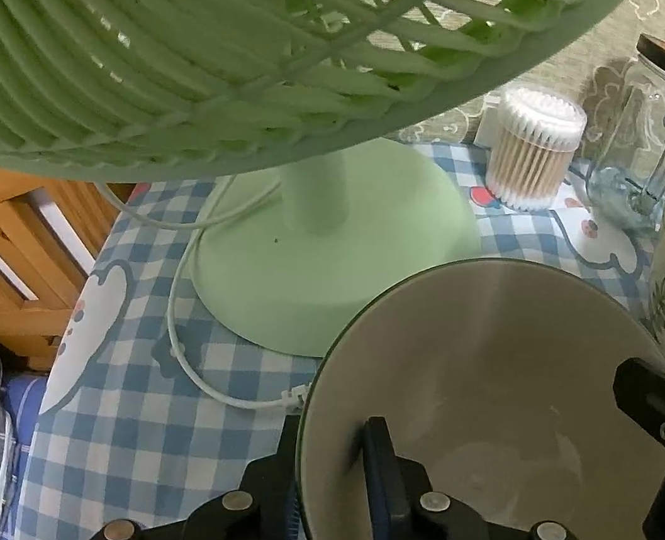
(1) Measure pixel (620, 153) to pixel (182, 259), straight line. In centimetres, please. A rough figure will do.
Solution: Approximately 28 centimetres.
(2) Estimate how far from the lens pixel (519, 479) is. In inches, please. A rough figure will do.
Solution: Approximately 5 inches.
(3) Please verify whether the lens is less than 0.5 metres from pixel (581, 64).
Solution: Yes.
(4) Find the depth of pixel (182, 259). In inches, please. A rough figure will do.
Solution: Approximately 8 inches.
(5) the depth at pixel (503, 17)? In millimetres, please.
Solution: Approximately 53 millimetres.
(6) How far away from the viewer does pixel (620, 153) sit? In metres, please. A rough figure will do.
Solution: Approximately 0.20 metres.
